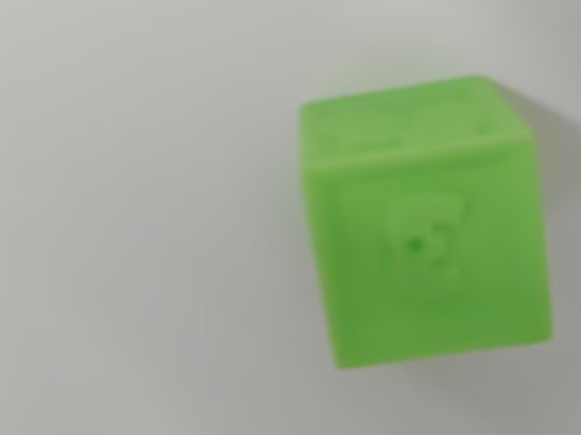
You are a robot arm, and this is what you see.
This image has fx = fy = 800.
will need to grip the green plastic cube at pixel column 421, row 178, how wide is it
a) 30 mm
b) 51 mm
b)
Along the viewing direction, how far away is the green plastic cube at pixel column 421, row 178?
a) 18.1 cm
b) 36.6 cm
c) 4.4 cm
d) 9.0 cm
a)
